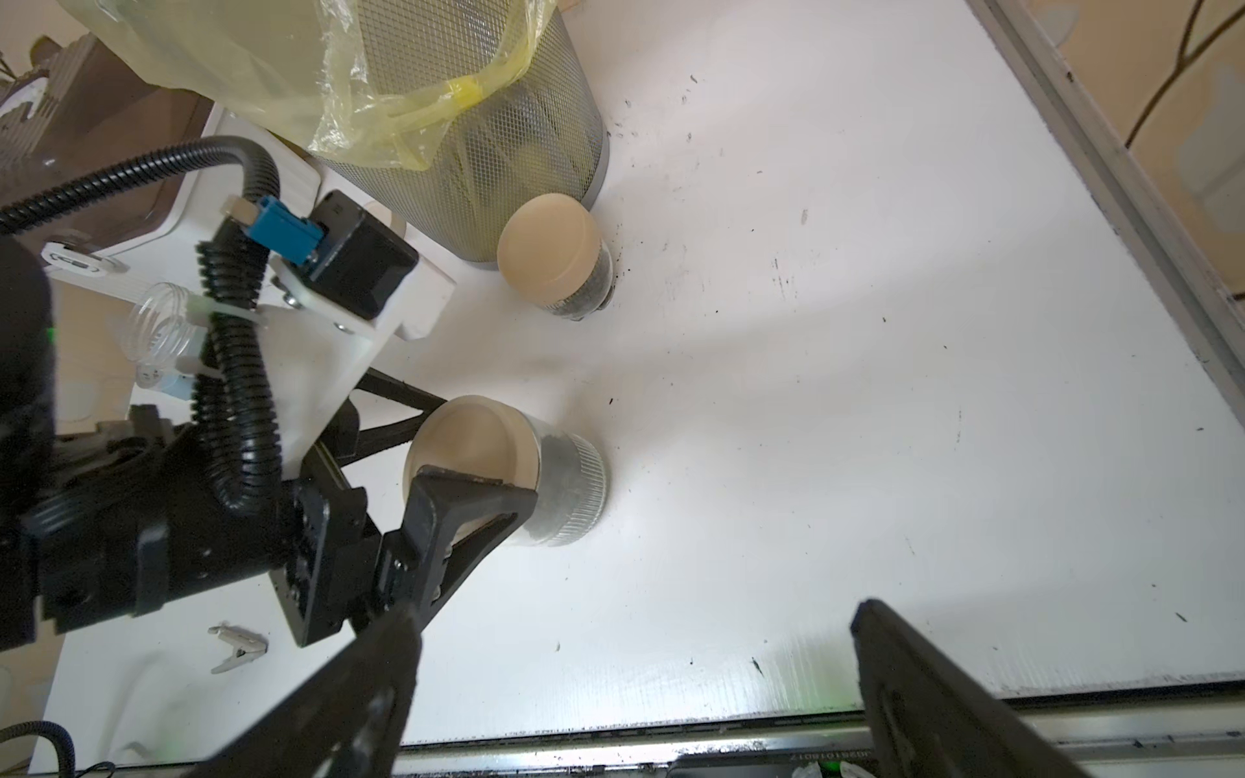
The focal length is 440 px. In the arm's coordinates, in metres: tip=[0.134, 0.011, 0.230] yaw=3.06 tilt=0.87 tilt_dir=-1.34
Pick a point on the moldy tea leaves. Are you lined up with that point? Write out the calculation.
Moldy tea leaves: at (587, 299)
Where the gripper would land if lowered straight down: (748, 578)
Error right in the picture ~ -0.111 m
Error up in the picture ~ 0.198 m
Picture right, in the arm's axes = (cos(yaw), sin(yaw)) = (cos(3.06), sin(3.06)) = (-0.997, 0.082)
Picture up, in the arm's axes = (-sin(yaw), cos(yaw)) = (-0.082, -0.997)
Move = error right * picture right + error up * picture up = -0.111 * (-0.997, 0.082) + 0.198 * (-0.082, -0.997) = (0.094, -0.207) m
Goal = tip + move = (0.134, 0.011) + (0.094, -0.207) = (0.228, -0.196) m
Distance to move = sqrt(0.094**2 + (-0.207)**2) = 0.227 m
Lined up (within 0.02 m)? 0.227 >= 0.02, so no
